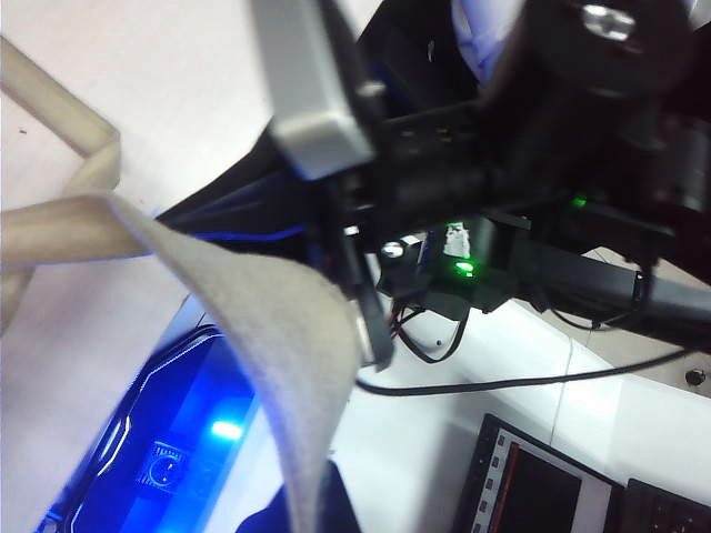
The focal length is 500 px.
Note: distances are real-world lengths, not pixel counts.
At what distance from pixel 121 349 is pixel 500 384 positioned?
372 mm

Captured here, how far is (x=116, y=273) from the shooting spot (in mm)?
360

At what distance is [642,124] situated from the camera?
17.9 cm

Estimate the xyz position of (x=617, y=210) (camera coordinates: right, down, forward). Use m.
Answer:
(0.112, -0.026, 0.226)

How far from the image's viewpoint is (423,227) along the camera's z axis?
0.763ft

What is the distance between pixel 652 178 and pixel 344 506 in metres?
0.196

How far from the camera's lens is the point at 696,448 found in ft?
2.035

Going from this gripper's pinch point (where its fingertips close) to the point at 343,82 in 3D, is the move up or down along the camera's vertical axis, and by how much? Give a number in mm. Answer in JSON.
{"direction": "up", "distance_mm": 92}

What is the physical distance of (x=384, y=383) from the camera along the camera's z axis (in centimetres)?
47.2

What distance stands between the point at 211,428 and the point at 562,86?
972 mm

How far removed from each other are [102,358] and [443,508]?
0.342 meters

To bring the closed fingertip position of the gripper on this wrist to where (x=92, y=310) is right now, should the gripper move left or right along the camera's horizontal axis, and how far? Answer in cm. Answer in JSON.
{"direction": "left", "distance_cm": 17.8}

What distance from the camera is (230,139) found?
0.414 m

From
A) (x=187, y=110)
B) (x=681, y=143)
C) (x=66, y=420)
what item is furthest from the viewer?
(x=187, y=110)

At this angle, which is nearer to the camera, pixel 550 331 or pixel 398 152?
pixel 398 152

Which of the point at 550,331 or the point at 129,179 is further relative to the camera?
the point at 550,331

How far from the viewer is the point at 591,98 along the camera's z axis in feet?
0.525

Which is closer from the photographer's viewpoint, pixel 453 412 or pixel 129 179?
pixel 129 179

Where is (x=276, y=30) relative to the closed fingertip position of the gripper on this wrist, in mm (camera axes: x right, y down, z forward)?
(-16, -106, 50)

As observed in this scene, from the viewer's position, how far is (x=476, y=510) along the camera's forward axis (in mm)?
445

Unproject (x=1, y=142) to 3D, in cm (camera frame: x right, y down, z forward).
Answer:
(-23.8, -8.2, 33.0)

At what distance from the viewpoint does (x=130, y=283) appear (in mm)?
364

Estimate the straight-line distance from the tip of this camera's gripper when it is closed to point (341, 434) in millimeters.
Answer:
367

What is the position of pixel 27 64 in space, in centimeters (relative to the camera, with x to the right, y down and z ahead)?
(-22.9, -13.8, 34.2)

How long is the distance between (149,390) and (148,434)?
0.087m

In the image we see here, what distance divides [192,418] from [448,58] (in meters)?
0.803

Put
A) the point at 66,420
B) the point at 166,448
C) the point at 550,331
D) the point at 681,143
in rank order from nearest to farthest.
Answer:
the point at 681,143 < the point at 66,420 < the point at 550,331 < the point at 166,448
